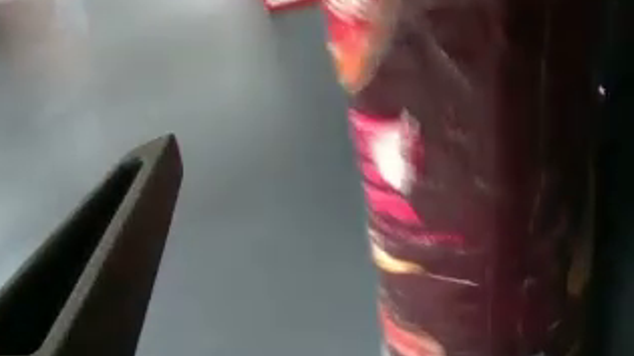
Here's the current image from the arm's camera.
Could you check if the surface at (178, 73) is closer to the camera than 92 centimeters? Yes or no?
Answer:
yes
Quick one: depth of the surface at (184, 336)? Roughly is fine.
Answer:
around 28 centimeters
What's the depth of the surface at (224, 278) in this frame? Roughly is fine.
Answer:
around 29 centimeters
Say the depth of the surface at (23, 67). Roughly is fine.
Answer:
around 43 centimeters
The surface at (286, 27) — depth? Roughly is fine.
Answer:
around 42 centimeters
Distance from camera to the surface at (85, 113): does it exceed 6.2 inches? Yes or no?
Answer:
yes
